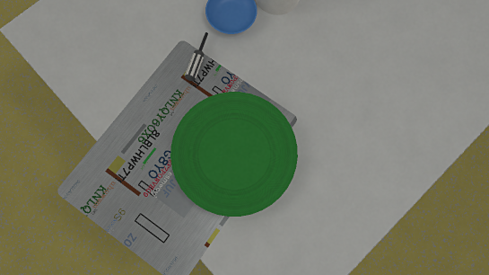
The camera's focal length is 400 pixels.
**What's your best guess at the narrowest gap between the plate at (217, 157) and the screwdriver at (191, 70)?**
approx. 49 millimetres

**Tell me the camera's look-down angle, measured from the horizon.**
approx. 77°

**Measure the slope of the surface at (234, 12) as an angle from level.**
approx. 0°

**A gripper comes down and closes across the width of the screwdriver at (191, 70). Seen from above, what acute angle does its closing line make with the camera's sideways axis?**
approx. 14°

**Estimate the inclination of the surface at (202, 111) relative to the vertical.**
approx. 68°

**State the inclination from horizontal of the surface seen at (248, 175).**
approx. 0°

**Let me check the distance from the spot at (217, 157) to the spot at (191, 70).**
approx. 175 millimetres

